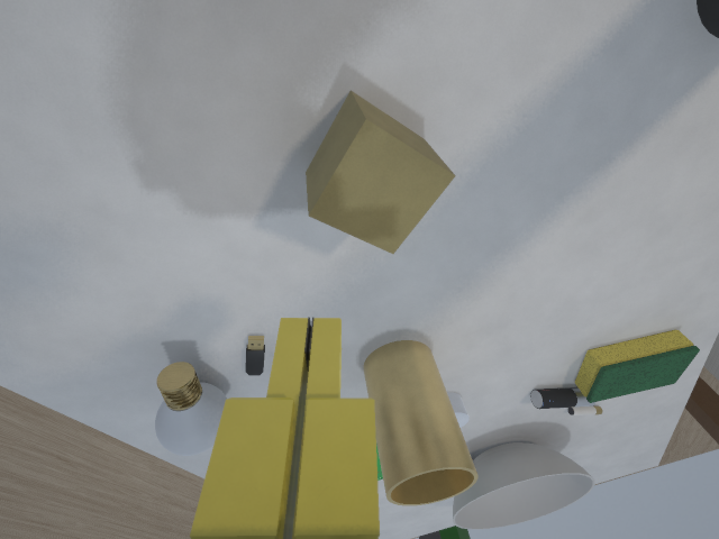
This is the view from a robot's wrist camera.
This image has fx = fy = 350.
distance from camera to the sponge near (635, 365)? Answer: The sponge near (635, 365) sits about 34.2 cm away.
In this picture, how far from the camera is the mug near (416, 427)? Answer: Roughly 24.9 cm from the viewpoint.
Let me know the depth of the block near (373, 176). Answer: 15.4 cm or so.
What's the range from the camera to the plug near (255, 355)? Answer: It's about 28.2 cm away.
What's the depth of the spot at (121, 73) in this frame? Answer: Around 15.8 cm.
